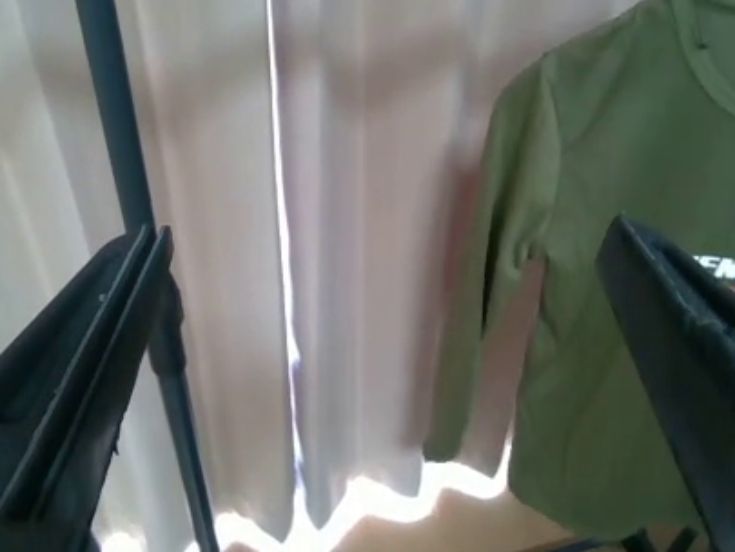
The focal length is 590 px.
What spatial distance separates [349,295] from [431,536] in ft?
1.982

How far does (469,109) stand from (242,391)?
1.648 feet

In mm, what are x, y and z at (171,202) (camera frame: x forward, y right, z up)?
(658, -223, 85)

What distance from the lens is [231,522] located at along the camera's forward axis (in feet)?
3.588

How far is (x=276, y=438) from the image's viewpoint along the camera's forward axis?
91.6 cm

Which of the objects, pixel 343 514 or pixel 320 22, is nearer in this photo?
pixel 320 22

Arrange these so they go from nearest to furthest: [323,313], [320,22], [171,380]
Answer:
1. [171,380]
2. [320,22]
3. [323,313]

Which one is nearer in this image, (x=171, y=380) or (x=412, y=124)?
(x=171, y=380)

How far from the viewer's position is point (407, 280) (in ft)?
2.691

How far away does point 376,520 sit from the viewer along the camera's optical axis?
1166mm

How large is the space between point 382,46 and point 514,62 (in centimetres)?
16.3

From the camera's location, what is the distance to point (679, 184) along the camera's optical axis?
480 millimetres

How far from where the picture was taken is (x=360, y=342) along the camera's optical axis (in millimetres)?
893

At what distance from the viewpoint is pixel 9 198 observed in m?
0.579

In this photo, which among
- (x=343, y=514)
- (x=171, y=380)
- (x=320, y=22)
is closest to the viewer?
(x=171, y=380)

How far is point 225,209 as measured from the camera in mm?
654

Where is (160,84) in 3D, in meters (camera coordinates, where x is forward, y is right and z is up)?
(0.566, -0.204, 0.190)

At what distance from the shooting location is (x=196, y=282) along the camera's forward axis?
28.88 inches

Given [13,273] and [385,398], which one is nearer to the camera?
[13,273]

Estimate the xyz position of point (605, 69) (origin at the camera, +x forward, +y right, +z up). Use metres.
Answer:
(0.455, 0.182, 0.159)

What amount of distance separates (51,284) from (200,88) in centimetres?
28.8

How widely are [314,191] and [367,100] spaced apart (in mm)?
120

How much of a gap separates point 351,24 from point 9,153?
358 mm
